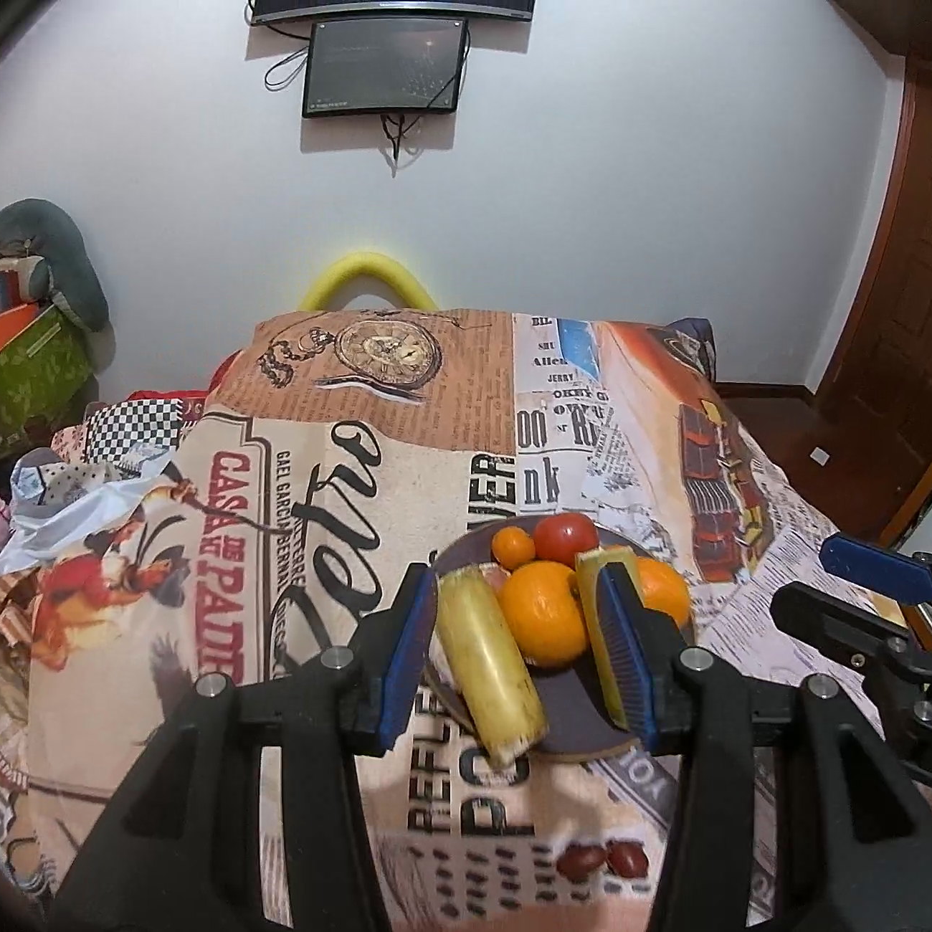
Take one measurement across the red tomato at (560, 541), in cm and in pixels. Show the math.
Actual span ≈ 4.6 cm
Edges: (534, 547), (598, 534)
Span in pixels = √((598 - 534)² + (547 - 534)²) = 65 px
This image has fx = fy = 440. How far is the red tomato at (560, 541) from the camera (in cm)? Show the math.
Depth = focal length × actual span / span in pixels = 440 × 4.6 / 65 = 31.1 cm
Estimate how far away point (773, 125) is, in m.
1.033
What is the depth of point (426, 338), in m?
0.532
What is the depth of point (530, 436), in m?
0.452
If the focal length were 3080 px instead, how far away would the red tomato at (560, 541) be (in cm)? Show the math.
Depth = focal length × actual span / span in pixels = 3080 × 4.6 / 65 = 218.0 cm
